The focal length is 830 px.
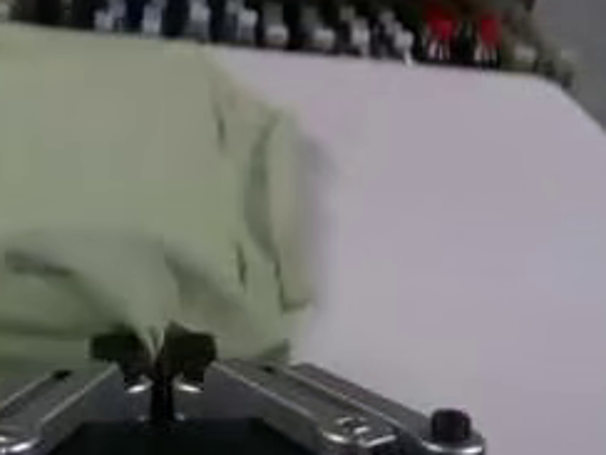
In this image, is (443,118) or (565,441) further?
(443,118)

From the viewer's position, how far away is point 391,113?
0.615 metres

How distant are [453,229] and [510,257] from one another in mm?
33

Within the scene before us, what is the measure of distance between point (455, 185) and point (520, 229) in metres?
0.054

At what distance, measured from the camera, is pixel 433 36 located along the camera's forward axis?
57.67 inches

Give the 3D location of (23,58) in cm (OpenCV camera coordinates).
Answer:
(-20.4, -12.3, 57.2)

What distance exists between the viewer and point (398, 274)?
0.432 meters

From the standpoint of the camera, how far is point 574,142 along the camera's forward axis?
61.9cm

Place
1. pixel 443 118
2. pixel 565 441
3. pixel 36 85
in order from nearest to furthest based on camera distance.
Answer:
1. pixel 565 441
2. pixel 36 85
3. pixel 443 118

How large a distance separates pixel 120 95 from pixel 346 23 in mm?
1031

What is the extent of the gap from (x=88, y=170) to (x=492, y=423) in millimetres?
243

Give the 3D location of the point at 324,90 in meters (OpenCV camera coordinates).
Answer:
(0.014, -0.104, 0.635)

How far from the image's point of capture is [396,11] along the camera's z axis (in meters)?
1.592

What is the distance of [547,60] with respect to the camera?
4.949 feet

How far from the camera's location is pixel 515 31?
5.166ft

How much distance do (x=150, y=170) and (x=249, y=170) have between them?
58mm

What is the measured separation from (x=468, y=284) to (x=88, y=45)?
0.341 metres

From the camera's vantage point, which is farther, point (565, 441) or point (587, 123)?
point (587, 123)

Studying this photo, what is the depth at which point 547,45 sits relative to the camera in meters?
1.549

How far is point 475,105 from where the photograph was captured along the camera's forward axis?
2.127 feet

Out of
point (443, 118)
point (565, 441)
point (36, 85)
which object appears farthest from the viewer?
point (443, 118)

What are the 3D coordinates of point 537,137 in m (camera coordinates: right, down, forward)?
(0.159, -0.064, 0.615)
